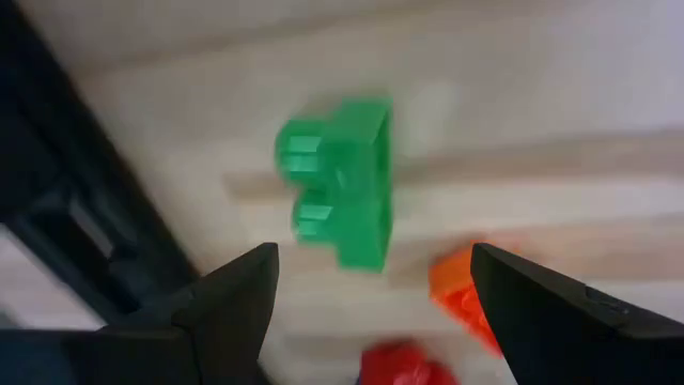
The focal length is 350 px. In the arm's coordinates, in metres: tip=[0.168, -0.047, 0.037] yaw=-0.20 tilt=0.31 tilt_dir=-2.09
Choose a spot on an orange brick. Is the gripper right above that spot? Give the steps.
Orange brick: at (461, 291)
Spot straight below the gripper: (378, 222)
Error right in the picture: about 0.041 m
Error up in the picture: about -0.051 m
Picture right, in the arm's axes = (cos(yaw), sin(yaw)) = (cos(-0.20), sin(-0.20)) = (0.980, -0.199)
Picture up, in the arm's axes = (-sin(yaw), cos(yaw)) = (0.199, 0.980)
Move = error right * picture right + error up * picture up = 0.041 * (0.980, -0.199) + (-0.051) * (0.199, 0.980) = (0.030, -0.058) m
Target = tip + move = (0.168, -0.047) + (0.030, -0.058) = (0.198, -0.105) m
Distance to move = sqrt(0.030^2 + (-0.058)^2) = 0.065 m
Lined up (within 0.02 m)? 0.065 >= 0.02, so no
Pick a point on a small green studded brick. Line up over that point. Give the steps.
Small green studded brick: at (341, 183)
Spot straight below the gripper: (378, 222)
Error right in the picture: about -0.013 m
Error up in the picture: about 0.015 m
Picture right, in the arm's axes = (cos(yaw), sin(yaw)) = (cos(-0.20), sin(-0.20)) = (0.980, -0.199)
Picture up, in the arm's axes = (-sin(yaw), cos(yaw)) = (0.199, 0.980)
Move = error right * picture right + error up * picture up = -0.013 * (0.980, -0.199) + 0.015 * (0.199, 0.980) = (-0.010, 0.017) m
Target = tip + move = (0.168, -0.047) + (-0.010, 0.017) = (0.158, -0.030) m
Distance to move = sqrt((-0.010)^2 + 0.017^2) = 0.01972 m
Lined up before moving (within 0.02 m)? 0.01972 < 0.02, so yes
